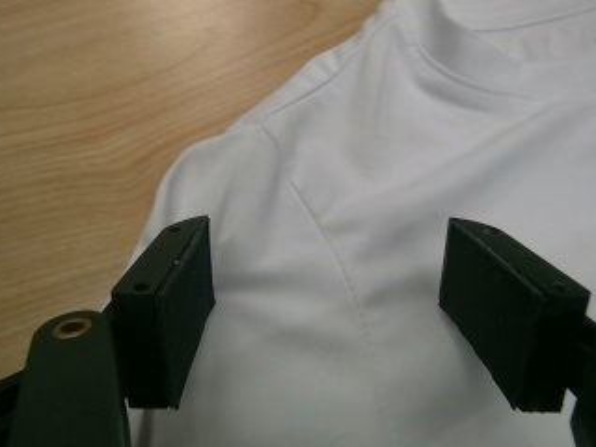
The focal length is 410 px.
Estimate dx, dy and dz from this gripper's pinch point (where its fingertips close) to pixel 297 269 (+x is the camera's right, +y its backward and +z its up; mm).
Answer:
(-8, 18, -3)

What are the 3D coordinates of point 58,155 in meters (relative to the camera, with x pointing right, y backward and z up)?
(-0.074, -0.124, 0.021)

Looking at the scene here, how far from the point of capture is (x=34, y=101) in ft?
0.44

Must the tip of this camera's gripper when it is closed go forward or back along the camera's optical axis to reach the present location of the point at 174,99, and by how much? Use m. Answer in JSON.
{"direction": "forward", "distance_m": 0.022}

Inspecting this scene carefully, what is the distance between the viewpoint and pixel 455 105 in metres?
0.13

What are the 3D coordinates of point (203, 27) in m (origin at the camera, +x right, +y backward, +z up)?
(-0.036, -0.152, 0.074)

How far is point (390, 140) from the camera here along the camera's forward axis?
0.388 feet

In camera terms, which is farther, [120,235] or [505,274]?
[120,235]

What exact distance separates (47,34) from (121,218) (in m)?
0.09

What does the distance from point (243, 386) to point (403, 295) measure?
0.04m

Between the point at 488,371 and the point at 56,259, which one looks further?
the point at 56,259

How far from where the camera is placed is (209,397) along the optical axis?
8.4 cm

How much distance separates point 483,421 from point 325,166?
7.0 cm

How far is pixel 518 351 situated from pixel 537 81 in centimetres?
10.8

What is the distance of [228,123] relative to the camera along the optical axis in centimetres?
13.1

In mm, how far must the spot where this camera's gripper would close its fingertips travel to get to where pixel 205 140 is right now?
51

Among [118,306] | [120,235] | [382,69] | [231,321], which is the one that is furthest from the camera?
[382,69]

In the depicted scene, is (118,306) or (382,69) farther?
(382,69)

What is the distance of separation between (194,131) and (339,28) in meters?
0.07

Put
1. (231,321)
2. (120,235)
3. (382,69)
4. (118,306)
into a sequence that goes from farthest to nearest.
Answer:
(382,69), (120,235), (231,321), (118,306)

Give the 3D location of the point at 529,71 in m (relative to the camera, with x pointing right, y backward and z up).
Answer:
(0.081, -0.141, 0.053)

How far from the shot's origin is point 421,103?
0.13 metres

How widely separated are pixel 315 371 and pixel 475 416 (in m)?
0.03

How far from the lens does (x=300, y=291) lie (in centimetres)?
9.3

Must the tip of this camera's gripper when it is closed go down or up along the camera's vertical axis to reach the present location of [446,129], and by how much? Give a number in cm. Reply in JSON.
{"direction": "up", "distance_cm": 3.6}

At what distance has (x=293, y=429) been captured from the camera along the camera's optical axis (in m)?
0.08

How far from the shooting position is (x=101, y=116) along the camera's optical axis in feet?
0.43
